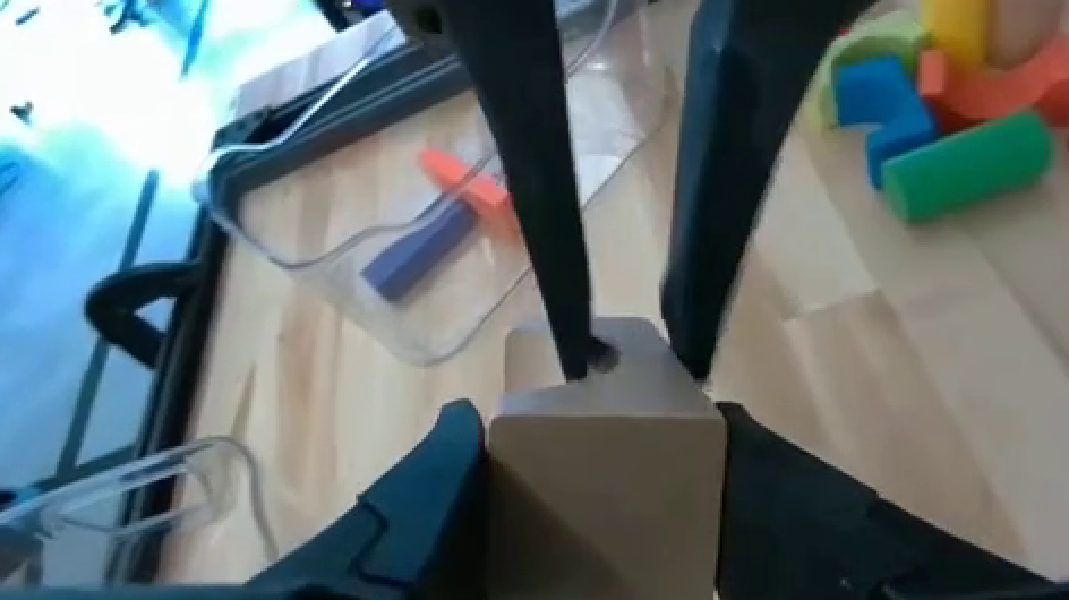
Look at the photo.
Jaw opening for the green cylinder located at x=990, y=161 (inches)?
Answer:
approx. 1 in
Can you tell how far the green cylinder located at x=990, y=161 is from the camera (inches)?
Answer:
approx. 12 in
